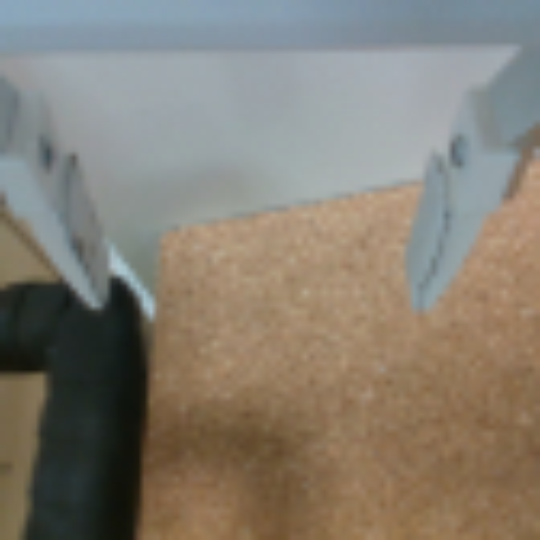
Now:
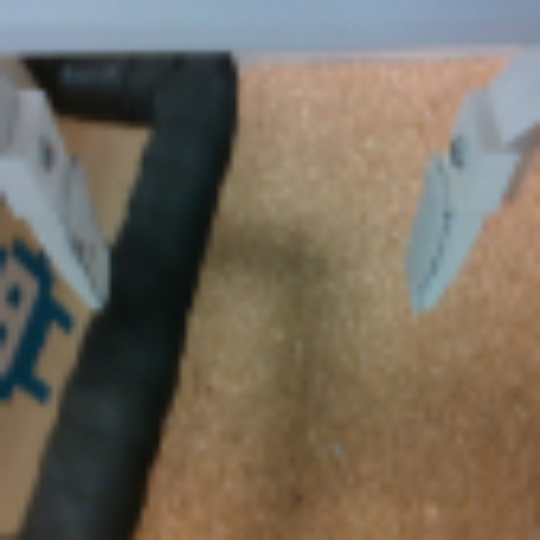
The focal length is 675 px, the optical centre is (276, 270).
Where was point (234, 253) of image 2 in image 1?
[184, 446]
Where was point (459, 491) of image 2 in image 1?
out of view
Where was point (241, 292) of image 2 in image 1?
[198, 492]
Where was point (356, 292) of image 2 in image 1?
[324, 467]
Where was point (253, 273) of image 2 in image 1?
[208, 465]
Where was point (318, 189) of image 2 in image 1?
[261, 354]
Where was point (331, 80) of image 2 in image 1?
[253, 231]
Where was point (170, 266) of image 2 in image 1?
out of view
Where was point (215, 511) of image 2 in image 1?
out of view
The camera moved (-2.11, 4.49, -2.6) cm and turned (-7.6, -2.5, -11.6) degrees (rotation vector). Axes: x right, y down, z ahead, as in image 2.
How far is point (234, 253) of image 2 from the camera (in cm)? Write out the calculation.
In image 1: (184, 446)
Lens distortion: small
With the camera's turn undone = (184, 446) rotated by (7.6, 2.5, 11.6) degrees = (192, 335)
Parallax in y = 335 - 253 = 82 px
Pixels from centre = 335 - 270 = 65 px
Depth = (focal length · move down - pixels from centre · move ahead) / parallax = (675 · 4.49 - 65 · (-2.6)) / 82 = (3030.75 - (-169)) / 82 = 3199.75 / 82 = 39.0 cm
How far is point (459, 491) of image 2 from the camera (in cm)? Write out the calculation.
In image 1: out of view, so can't triangulate
Depth ≈ 30.8 cm
